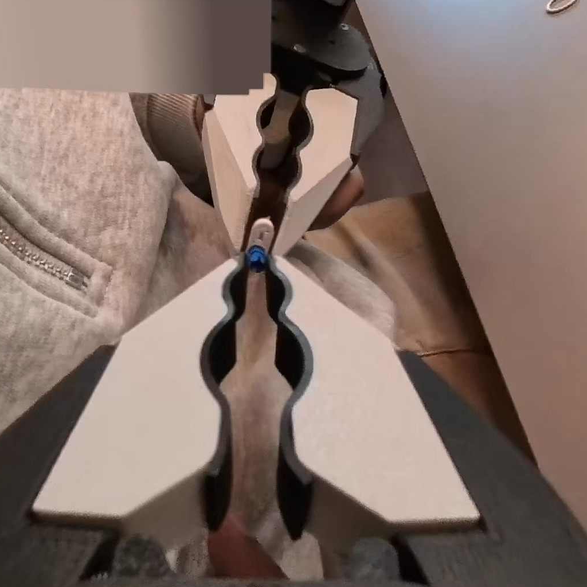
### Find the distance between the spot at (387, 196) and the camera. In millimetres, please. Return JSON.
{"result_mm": 383}

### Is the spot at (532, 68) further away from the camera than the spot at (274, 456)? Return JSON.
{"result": true}

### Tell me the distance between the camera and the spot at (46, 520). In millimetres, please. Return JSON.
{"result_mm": 61}

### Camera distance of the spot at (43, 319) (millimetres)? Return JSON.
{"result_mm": 136}

